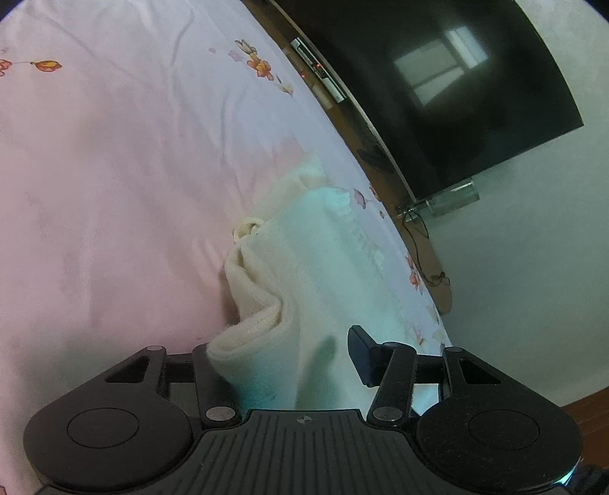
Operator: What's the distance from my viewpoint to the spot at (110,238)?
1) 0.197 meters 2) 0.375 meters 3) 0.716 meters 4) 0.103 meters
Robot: 4) 0.103 meters
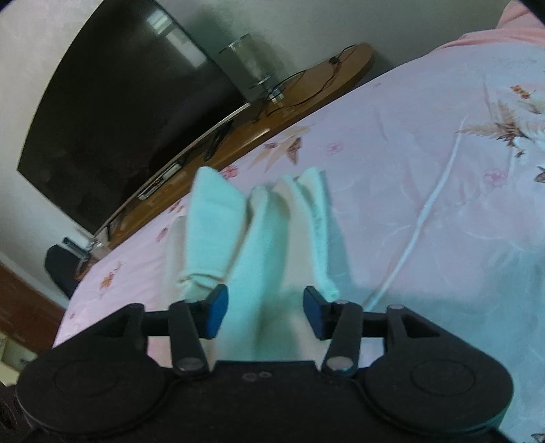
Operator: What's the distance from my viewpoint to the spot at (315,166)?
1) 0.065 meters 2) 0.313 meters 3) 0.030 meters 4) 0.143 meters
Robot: 2) 0.313 meters
